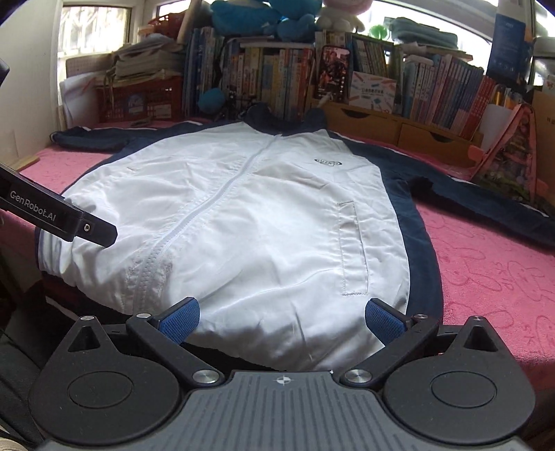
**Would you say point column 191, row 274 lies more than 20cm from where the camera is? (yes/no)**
No

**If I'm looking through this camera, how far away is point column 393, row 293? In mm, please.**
171mm

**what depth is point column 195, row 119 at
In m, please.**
0.65m

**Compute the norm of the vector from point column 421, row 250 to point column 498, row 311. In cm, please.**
10cm

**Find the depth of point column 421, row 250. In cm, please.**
21cm

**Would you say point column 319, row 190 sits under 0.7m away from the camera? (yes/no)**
Yes

